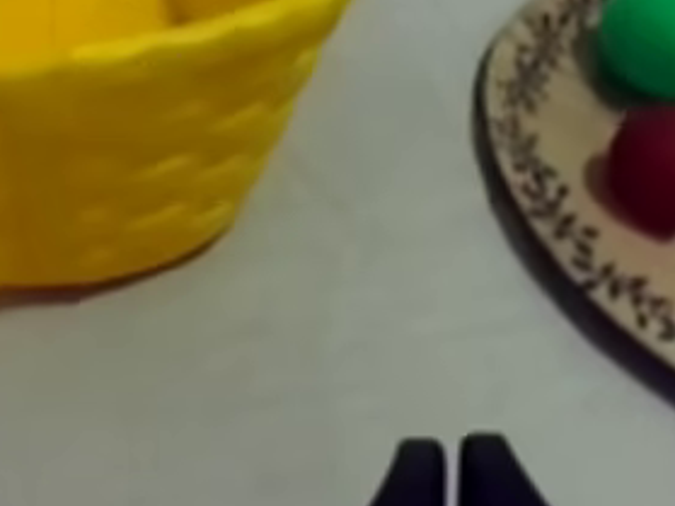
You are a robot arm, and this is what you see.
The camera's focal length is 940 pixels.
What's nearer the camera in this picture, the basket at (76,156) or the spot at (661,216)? The basket at (76,156).
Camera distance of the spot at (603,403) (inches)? 12.7 inches.
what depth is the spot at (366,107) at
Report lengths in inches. 16.1 inches.
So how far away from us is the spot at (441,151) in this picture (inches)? 15.6 inches.
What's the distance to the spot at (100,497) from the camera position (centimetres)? 27.8 centimetres.
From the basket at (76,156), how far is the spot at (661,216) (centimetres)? 22.9 centimetres.
